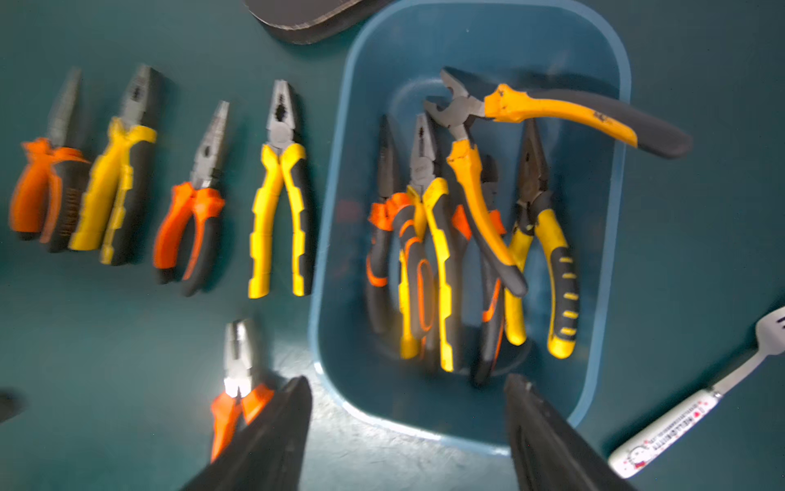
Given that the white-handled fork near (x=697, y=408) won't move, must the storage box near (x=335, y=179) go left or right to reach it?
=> right
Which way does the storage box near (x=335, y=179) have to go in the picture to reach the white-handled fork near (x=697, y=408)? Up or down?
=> down
